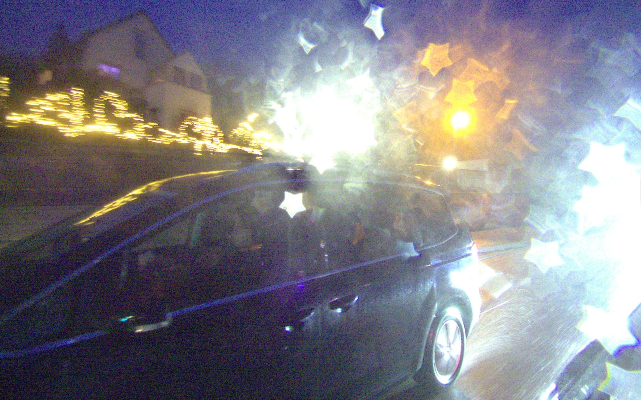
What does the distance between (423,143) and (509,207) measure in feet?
161

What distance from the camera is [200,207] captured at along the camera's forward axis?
149cm

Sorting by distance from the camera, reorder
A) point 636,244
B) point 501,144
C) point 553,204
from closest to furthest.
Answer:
point 636,244 → point 501,144 → point 553,204

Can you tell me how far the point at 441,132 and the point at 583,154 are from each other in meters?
40.3

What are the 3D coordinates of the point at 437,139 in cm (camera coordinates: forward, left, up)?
(7887, -2898, 1309)

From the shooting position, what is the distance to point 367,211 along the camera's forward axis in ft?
7.63

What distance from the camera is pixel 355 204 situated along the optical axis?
2171mm

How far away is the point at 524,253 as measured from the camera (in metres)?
9.15

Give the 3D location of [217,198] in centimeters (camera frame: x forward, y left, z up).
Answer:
(158, 47, -1)

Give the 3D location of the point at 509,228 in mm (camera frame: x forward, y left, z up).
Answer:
(15091, -8827, -1430)

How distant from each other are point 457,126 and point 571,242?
20.6 ft

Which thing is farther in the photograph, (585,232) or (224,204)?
(585,232)

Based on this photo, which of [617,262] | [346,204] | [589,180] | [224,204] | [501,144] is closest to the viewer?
[224,204]

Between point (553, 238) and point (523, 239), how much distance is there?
1.83 meters

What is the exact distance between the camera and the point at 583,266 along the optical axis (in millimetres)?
7356

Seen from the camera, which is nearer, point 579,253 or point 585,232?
point 579,253

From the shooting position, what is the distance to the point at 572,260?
8022 millimetres

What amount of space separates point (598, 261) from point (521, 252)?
1666mm

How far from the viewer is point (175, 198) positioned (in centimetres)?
186

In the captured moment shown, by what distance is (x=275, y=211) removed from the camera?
6.68 ft

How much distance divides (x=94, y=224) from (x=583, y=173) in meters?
45.7

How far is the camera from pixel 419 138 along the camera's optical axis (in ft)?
208

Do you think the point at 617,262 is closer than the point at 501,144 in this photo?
Yes
